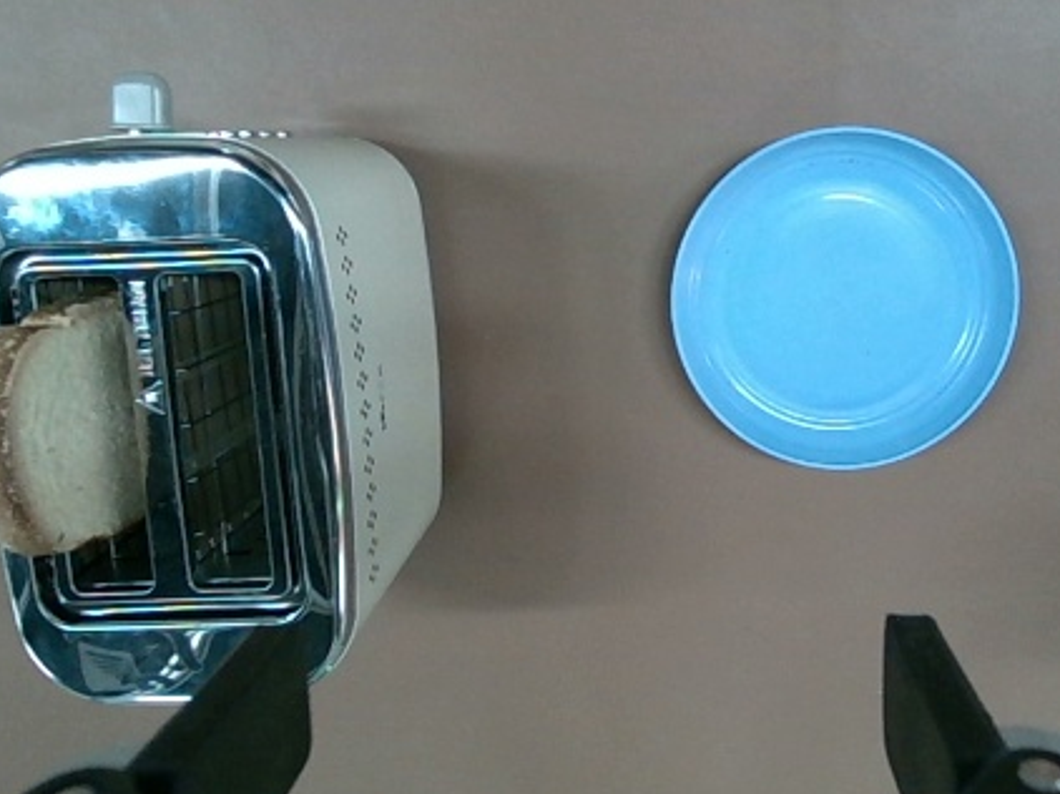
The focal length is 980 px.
For grasp planning, which is the physically smaller object: the blue plate at (847,270) or the bread slice at (56,453)?
the bread slice

In comparison to the bread slice at (56,453), how is the blue plate at (847,270) placed relative to the camera: closer or farther?
farther

If the bread slice at (56,453) stays put, which way does the toaster at (262,252) go to reach it, right or left?
left

With the bread slice at (56,453) as the reference, is the blue plate at (847,270) down or up on screen?
up

